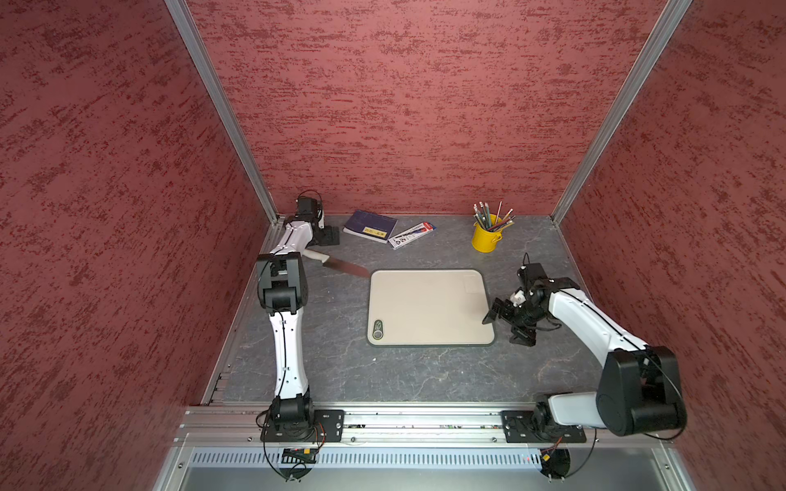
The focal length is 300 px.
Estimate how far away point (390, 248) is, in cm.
112.3
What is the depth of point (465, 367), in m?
0.853
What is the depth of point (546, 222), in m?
1.229
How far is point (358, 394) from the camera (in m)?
0.808
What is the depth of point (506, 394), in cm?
80.9
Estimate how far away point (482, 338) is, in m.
0.896
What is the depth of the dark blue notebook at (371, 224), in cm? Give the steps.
True size ≈ 18.9 cm
Edges: (350, 217), (392, 232)
Size in the image = sqrt((392 - 350)^2 + (232 - 217)^2) = 45 px
Depth = focal length * true size / size in the image = 300 * 18.9 / 45 = 126.0 cm
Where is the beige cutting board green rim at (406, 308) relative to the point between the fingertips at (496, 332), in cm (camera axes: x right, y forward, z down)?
-25.5, 11.2, -4.5
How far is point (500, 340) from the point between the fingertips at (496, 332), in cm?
7.3
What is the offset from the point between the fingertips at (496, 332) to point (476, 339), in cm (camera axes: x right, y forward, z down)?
-4.4, 5.2, 3.8
